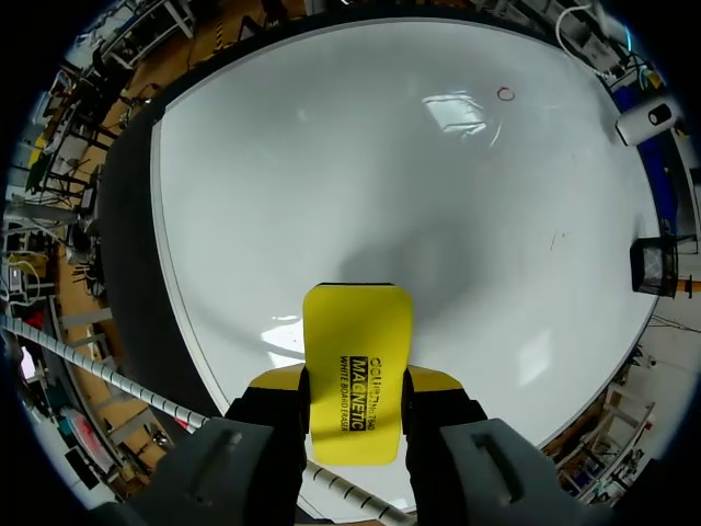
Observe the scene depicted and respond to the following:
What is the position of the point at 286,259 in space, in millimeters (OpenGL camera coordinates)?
(-49, 6, -159)

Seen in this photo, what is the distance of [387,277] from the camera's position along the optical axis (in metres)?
0.158

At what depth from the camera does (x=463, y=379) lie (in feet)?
0.518

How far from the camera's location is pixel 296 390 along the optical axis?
0.251 ft

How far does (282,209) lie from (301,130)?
0.068 meters

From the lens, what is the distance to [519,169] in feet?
0.506

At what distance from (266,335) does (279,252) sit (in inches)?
2.49

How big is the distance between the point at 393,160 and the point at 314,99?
0.091 m

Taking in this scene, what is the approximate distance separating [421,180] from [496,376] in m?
0.175

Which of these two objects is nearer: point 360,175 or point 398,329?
point 398,329

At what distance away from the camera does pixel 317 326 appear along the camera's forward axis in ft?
0.306

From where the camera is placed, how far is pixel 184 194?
0.524ft

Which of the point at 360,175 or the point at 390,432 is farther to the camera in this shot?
the point at 360,175

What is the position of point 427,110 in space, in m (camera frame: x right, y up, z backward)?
(0.060, 0.133, -0.155)

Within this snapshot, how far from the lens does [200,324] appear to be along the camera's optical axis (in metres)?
0.161

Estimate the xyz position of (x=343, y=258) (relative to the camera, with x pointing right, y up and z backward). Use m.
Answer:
(-0.009, 0.007, -0.158)

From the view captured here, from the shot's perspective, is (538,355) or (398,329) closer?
(398,329)

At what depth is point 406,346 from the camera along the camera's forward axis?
9.3 centimetres

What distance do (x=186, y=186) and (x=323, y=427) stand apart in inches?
8.51

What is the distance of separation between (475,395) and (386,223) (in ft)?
0.535

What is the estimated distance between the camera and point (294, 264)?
159 millimetres
